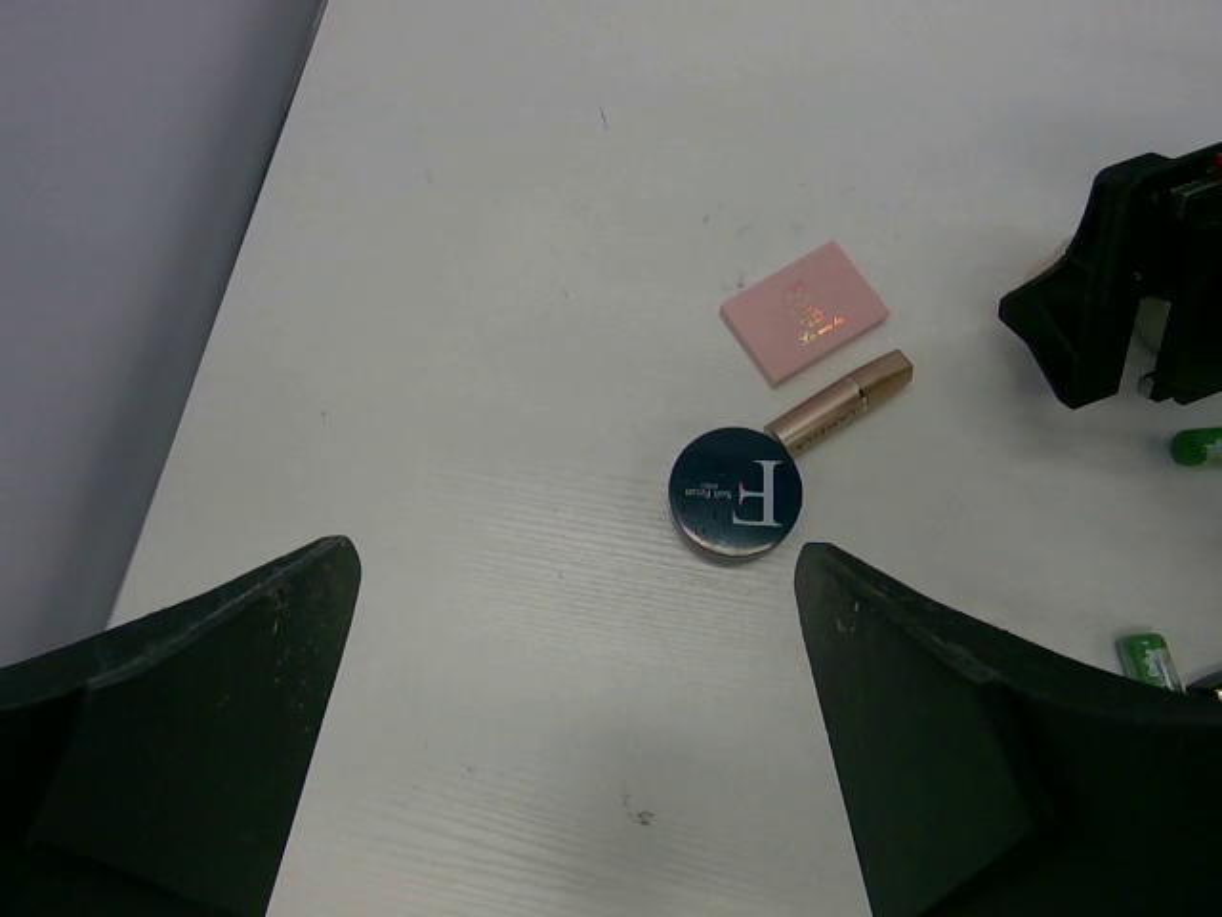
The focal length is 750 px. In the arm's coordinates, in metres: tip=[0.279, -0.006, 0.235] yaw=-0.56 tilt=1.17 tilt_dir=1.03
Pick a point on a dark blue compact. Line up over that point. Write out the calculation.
Dark blue compact: pixel (736, 493)
Spot straight below the gripper: (609, 637)
Error right in the image ≈ 0.060 m
Error up in the image ≈ 0.065 m
Image right, in the arm's axes = (cos(yaw), sin(yaw)) = (cos(-0.56), sin(-0.56)) = (0.847, -0.531)
Image up, in the arm's axes = (-sin(yaw), cos(yaw)) = (0.531, 0.847)
Move = error right × image right + error up × image up = 0.060 × (0.847, -0.531) + 0.065 × (0.531, 0.847) = (0.085, 0.023) m
New position = tip + move = (0.279, -0.006) + (0.085, 0.023) = (0.364, 0.017) m
Length of the move = √(0.085² + 0.023²) = 0.088 m
Lined up before moving (within 0.02 m)? 0.088 ≥ 0.02, so no
